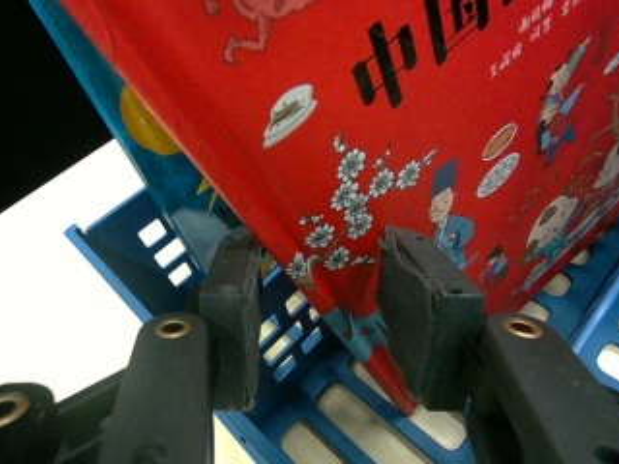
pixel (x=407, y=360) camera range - 8.6 cm
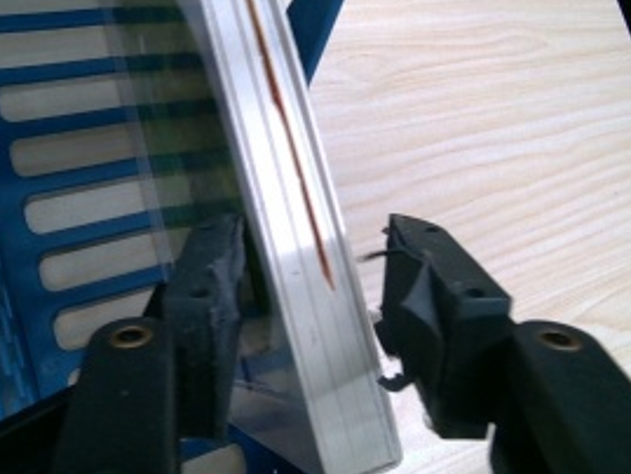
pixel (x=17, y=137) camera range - 19.5 cm
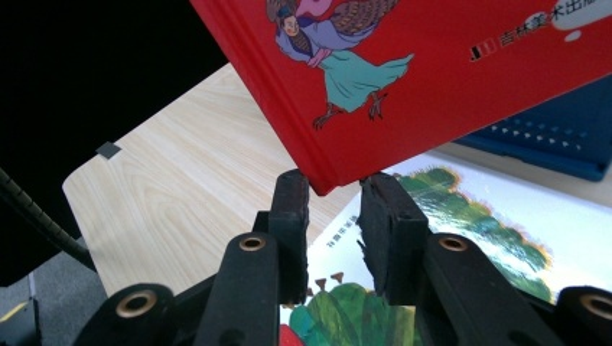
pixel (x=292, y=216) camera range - 7.5 cm
